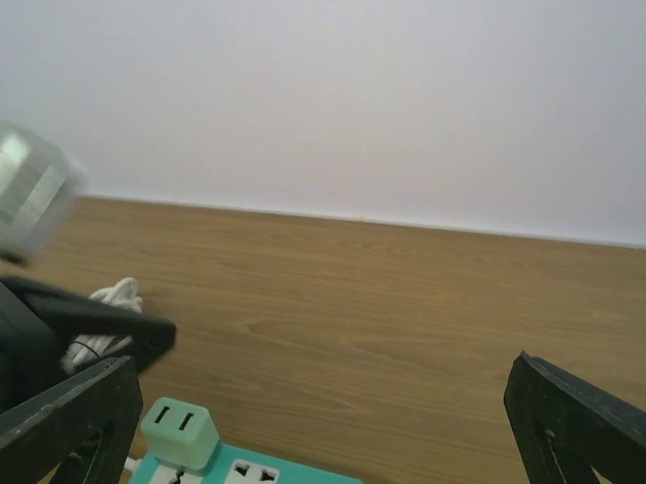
* **direct distance the surface at (573, 407)–the surface at (266, 146):** 552 millimetres
* **the surface at (358, 365) z-depth:** 377 millimetres
* **more distant: the surface at (126, 173) or the surface at (30, 423):** the surface at (126, 173)
* **the surface at (474, 266) distance from viewpoint:** 491 millimetres
* **viewer distance to the surface at (573, 407):** 71 millimetres
* **the surface at (587, 183) camera distance:** 506 millimetres
* **the surface at (587, 183)–the surface at (30, 423) distance:** 594 millimetres
